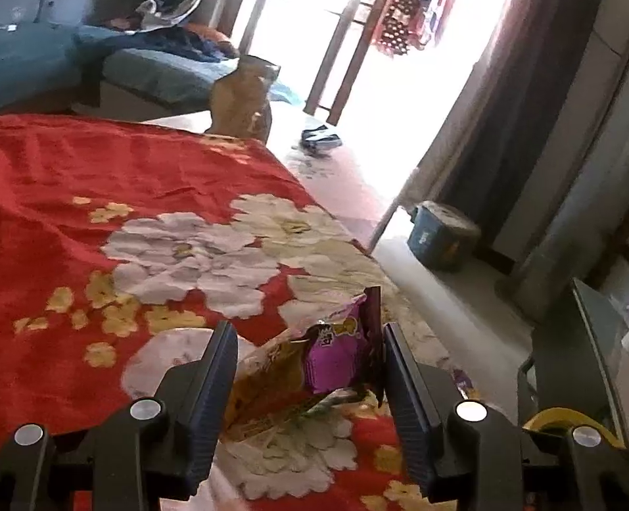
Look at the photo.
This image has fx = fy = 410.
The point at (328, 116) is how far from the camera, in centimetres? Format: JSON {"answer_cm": 251}
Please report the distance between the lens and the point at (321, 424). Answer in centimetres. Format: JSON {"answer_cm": 26}
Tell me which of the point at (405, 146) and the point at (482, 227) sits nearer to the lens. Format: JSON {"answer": "point at (482, 227)"}
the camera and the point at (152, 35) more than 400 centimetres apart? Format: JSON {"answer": false}
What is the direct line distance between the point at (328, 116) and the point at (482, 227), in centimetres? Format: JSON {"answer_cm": 120}
